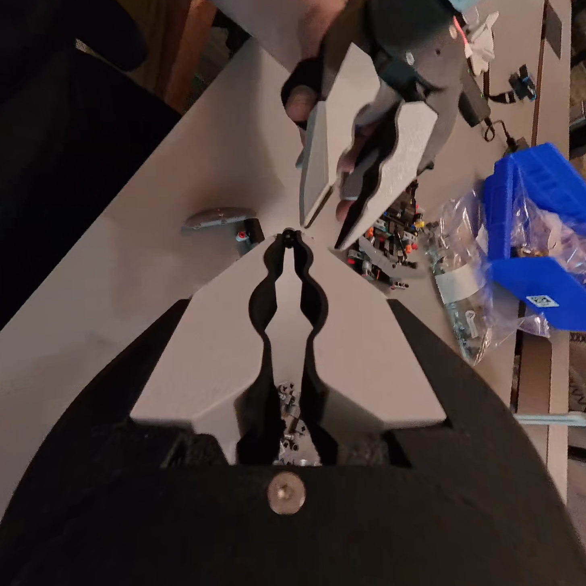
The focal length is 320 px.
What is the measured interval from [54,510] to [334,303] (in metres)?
0.071

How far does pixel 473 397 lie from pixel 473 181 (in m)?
0.602

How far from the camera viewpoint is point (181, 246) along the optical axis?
11.03 inches

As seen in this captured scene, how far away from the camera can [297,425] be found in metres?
0.307

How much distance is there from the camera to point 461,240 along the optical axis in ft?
1.547

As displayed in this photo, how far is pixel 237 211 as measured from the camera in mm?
296

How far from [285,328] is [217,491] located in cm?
27.1

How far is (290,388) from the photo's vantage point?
12.32 inches

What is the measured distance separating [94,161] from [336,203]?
0.268 meters

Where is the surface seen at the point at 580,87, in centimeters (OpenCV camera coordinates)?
(340.4, -244.3, 368.9)

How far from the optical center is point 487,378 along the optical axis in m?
0.486

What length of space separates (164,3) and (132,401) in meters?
0.685

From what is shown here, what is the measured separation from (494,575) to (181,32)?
0.735 metres

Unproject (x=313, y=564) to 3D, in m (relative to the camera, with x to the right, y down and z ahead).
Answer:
(0.003, 0.035, 0.045)

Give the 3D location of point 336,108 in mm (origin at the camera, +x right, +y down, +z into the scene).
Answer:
(23, -98, 164)

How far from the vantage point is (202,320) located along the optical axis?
0.286 feet

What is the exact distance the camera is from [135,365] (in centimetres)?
7.5

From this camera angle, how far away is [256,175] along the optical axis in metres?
0.329
